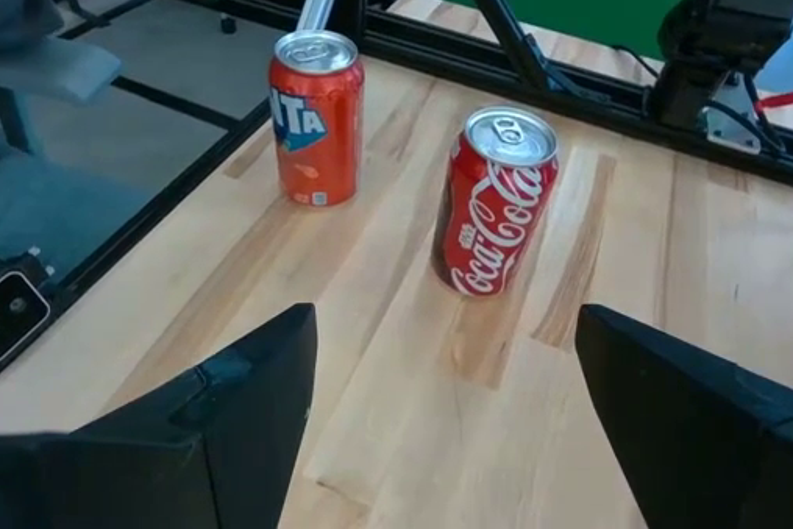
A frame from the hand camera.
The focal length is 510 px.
With respect to the orange Fanta can seen at (312,119), does the Coca-Cola can seen at (497,202) appear down or up in the frame?
a: up
b: down
Answer:
b: down
To bring the Coca-Cola can seen at (497,202) to the orange Fanta can seen at (312,119), should the robot move it toward the left or the right side of the image?
a: left
b: right
Answer:
a: left
From this view, does the Coca-Cola can seen at (497,202) appear narrower than 0.14 meters?
a: No
b: Yes
Answer:
b: Yes
is a 0.1 meters opening between the fingers wide enough for the orange Fanta can seen at (312,119)?
a: Yes
b: No
Answer:
a: Yes
